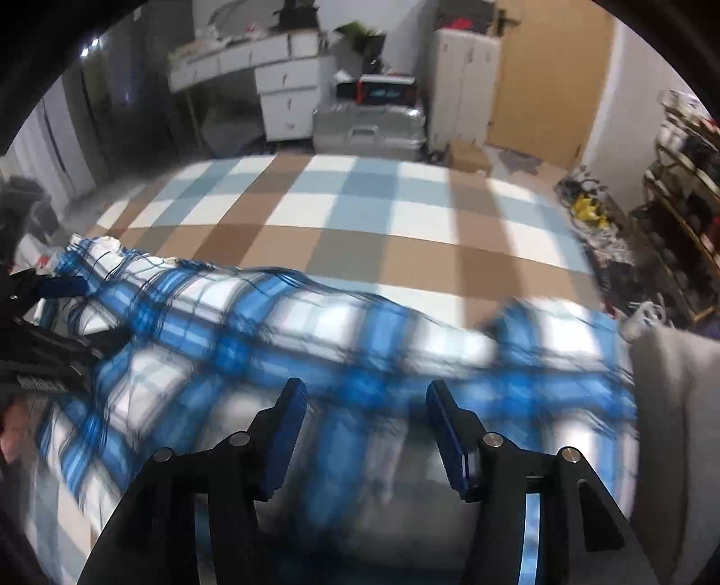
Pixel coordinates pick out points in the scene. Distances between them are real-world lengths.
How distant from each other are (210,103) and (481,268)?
6.190ft

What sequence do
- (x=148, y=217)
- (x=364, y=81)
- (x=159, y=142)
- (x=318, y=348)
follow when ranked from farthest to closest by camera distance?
(x=159, y=142)
(x=364, y=81)
(x=148, y=217)
(x=318, y=348)

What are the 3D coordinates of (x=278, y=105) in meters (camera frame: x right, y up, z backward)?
(-0.449, 1.021, -1.057)

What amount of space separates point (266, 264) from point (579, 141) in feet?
6.90

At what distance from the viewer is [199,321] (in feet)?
0.49

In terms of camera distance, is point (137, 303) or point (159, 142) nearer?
point (137, 303)

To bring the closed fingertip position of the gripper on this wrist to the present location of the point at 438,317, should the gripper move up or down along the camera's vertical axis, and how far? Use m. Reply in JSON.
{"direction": "up", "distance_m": 0.032}

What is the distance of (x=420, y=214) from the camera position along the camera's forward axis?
10.12 inches

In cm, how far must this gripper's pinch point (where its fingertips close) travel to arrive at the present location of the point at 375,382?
0.6

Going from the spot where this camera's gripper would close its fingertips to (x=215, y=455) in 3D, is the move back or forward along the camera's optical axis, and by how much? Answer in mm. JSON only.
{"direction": "back", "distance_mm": 69}

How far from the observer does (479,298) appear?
0.20m

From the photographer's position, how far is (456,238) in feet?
0.78

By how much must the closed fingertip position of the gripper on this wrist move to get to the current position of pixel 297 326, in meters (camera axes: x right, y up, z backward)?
(-0.040, 0.028, -0.019)

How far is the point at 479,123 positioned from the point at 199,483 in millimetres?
1420

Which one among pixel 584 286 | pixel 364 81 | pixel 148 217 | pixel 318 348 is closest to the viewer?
pixel 318 348

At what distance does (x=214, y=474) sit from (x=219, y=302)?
0.12 metres

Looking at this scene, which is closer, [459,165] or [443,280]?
[443,280]

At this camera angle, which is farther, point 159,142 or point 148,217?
point 159,142

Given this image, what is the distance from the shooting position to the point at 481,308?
191 millimetres

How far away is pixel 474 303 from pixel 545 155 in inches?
75.70

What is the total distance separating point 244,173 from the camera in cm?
32.7

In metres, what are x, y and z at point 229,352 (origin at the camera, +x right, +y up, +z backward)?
(-0.079, -0.024, -0.143)

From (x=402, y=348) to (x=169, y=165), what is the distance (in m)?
1.95

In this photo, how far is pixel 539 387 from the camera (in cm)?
12.4

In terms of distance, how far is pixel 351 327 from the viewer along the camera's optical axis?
14.9cm

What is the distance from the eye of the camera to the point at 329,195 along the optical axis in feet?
0.92

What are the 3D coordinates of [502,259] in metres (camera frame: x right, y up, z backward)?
(0.118, 0.045, -0.222)
